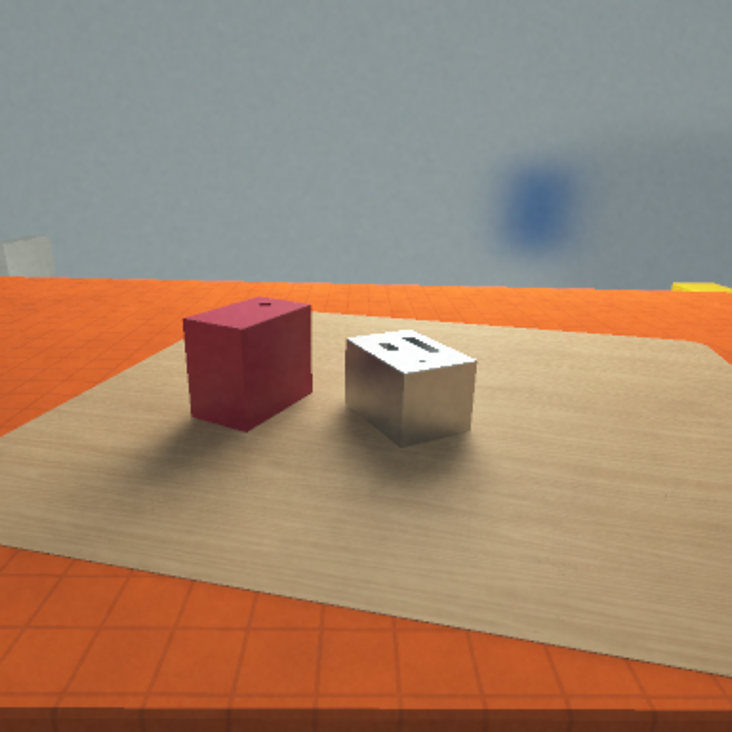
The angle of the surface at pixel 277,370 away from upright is 0°.
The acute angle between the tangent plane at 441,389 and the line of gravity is 0°.
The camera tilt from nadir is 70°.
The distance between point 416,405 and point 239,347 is 109 millimeters.
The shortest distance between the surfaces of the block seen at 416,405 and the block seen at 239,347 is 30 millimeters.
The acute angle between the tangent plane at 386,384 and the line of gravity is 0°.
